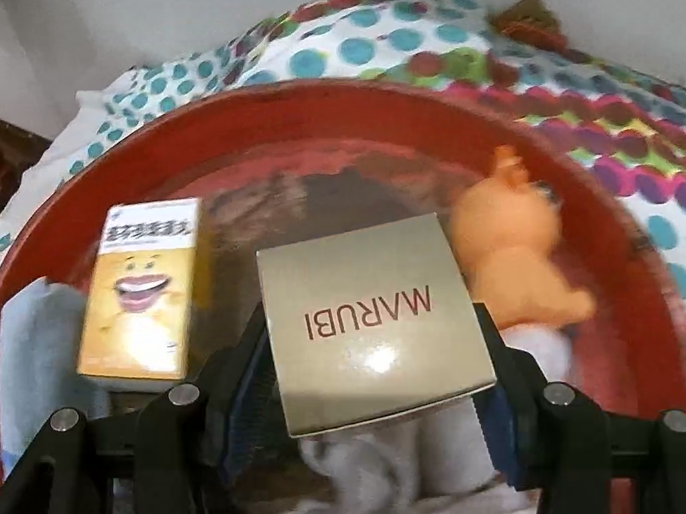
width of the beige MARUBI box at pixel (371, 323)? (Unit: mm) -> 43 millimeters.
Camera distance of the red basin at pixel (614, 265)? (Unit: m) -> 0.176 meters.
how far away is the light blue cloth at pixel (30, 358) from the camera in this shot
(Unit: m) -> 0.121 meters.
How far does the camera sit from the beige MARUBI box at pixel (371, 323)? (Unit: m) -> 0.085 meters.
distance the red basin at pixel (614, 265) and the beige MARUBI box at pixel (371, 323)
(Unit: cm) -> 14.7 centimeters.
